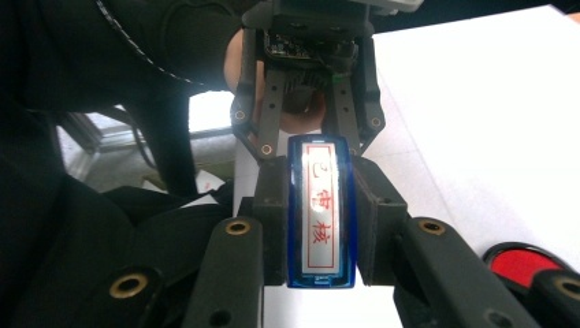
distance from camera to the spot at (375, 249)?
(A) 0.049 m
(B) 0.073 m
(B)

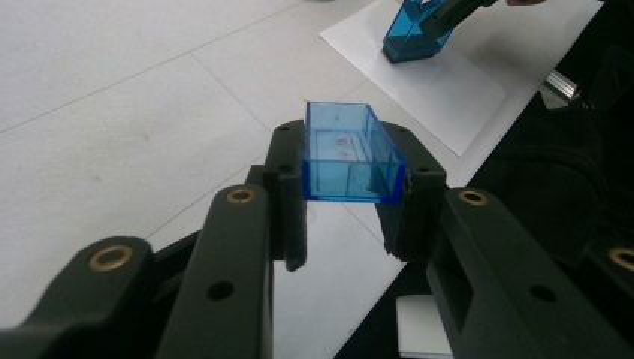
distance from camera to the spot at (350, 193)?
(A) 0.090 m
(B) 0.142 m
(A)

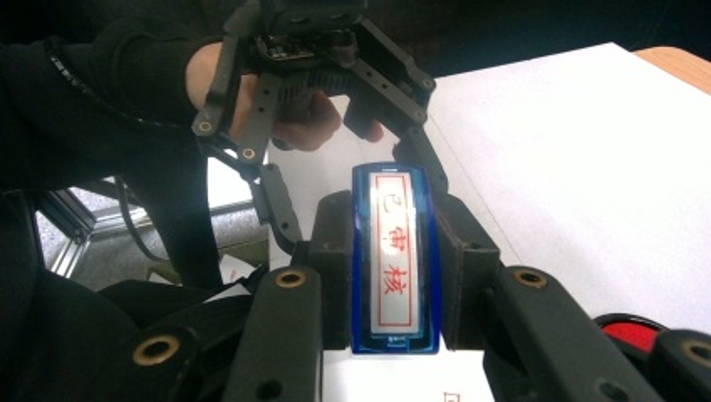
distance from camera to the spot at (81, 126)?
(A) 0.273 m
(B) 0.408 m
(A)

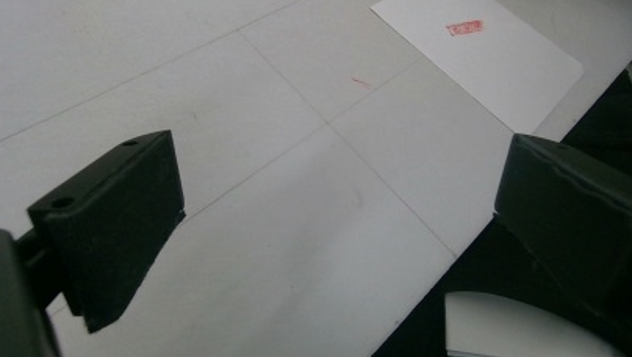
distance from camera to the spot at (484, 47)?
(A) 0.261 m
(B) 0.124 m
(A)

